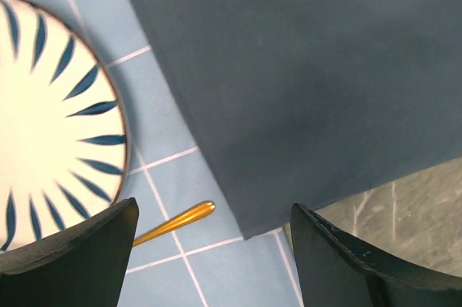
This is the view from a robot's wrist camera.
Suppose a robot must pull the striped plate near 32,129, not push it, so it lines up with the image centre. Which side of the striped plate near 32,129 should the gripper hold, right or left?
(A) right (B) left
A
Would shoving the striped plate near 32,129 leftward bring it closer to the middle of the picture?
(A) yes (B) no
B
